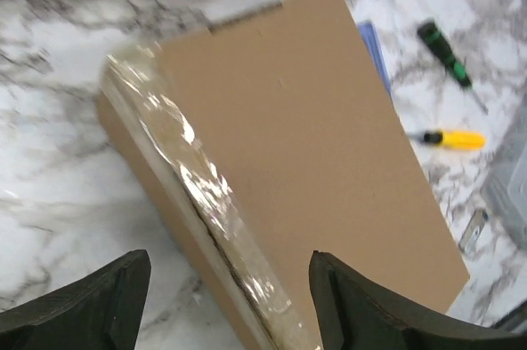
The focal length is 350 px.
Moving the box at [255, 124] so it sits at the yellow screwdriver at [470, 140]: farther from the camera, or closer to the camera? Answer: farther
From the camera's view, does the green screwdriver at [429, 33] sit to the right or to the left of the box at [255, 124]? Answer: right
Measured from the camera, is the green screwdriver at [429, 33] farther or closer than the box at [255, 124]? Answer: farther
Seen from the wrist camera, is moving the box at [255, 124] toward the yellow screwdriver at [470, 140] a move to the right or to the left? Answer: right
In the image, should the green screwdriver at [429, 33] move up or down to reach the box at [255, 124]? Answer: down
